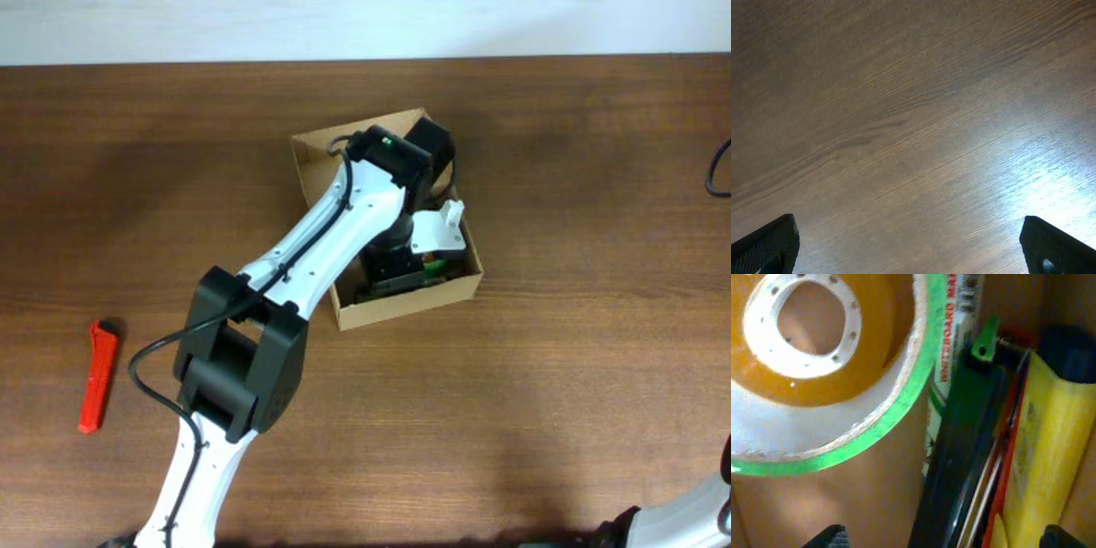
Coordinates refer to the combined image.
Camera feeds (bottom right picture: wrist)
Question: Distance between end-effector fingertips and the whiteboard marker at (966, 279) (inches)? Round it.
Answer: 3

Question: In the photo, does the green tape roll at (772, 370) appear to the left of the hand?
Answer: Yes

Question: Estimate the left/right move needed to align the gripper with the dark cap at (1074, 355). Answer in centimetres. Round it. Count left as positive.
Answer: -3

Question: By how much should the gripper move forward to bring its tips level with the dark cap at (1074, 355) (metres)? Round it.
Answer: 0.01

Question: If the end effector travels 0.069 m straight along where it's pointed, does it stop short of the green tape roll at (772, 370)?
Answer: No

